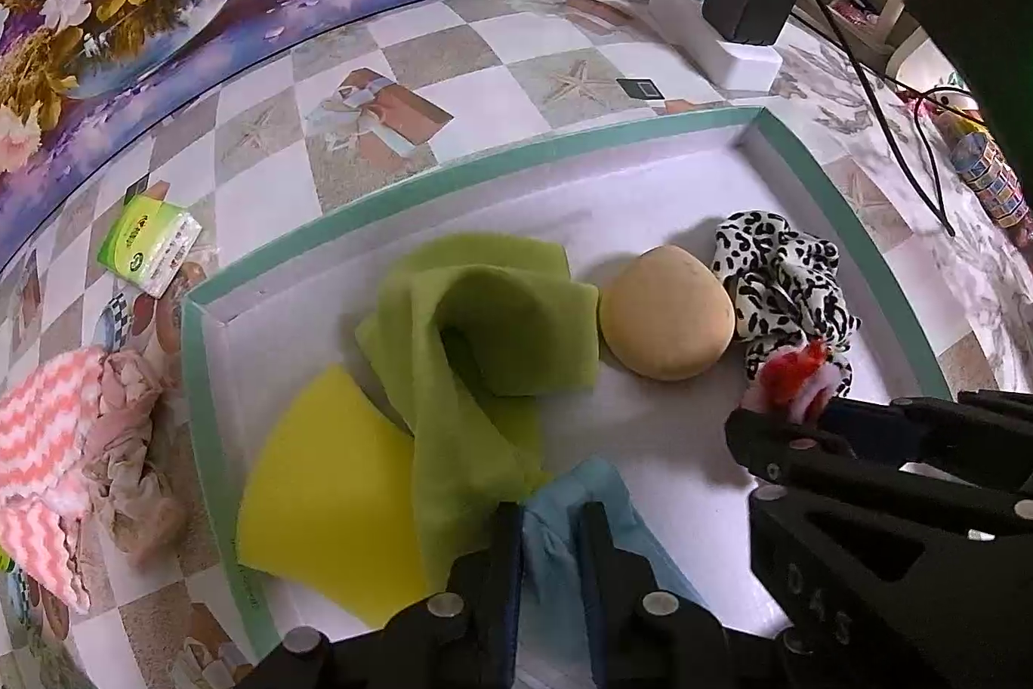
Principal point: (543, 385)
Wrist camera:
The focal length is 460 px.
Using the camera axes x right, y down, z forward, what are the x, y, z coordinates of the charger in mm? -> (122, -229, 194)
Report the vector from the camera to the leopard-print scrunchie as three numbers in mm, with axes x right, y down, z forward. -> (90, -42, 157)
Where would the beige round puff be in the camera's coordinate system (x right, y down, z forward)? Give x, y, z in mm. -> (43, -30, 159)
